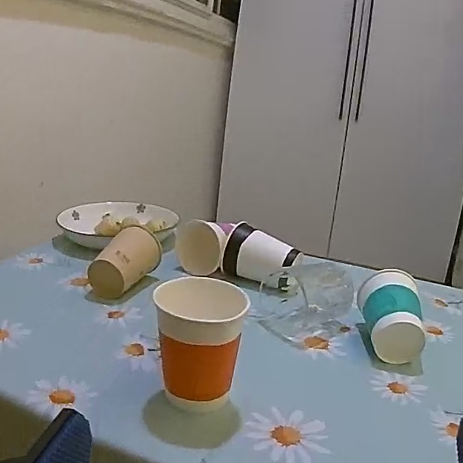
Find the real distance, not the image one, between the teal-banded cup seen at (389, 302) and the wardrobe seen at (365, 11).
152.3 centimetres
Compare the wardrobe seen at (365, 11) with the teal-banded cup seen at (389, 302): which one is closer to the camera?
the teal-banded cup
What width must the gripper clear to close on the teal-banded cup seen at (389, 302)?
5.8 centimetres
